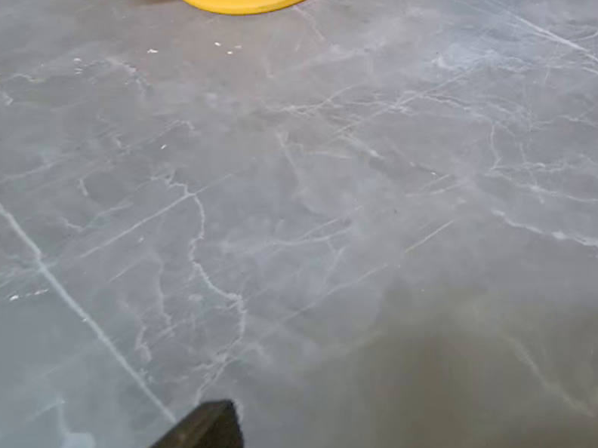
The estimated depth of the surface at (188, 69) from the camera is 248 millimetres.
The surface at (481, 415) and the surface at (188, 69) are 185 millimetres apart.
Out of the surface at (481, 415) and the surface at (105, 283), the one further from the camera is the surface at (105, 283).
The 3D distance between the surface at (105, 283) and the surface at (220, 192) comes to 44 millimetres.
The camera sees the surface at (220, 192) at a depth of 209 millimetres.
